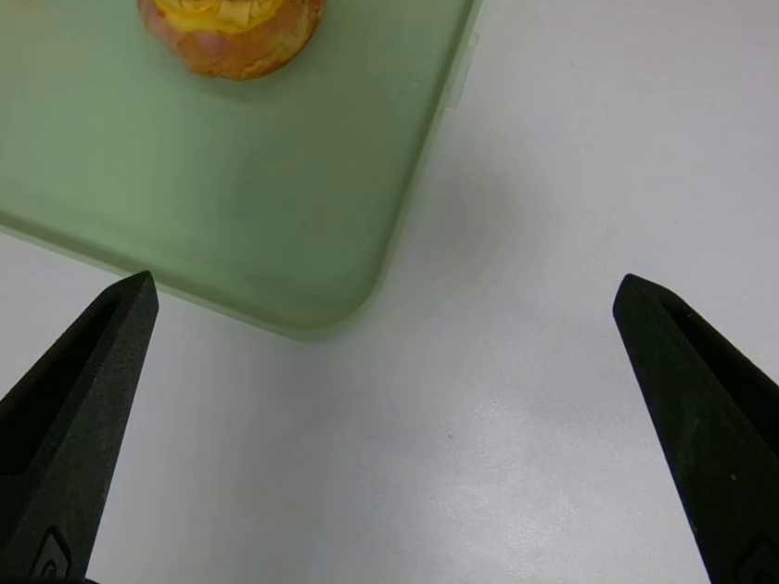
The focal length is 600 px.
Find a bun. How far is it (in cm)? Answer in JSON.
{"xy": [237, 28], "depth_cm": 21.8}
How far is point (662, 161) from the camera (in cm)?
23.6
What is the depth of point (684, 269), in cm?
23.7
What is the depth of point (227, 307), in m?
0.26
